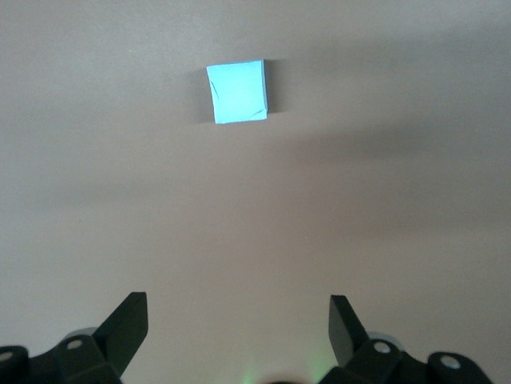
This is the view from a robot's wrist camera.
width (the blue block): 5.8cm
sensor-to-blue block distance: 33.1cm
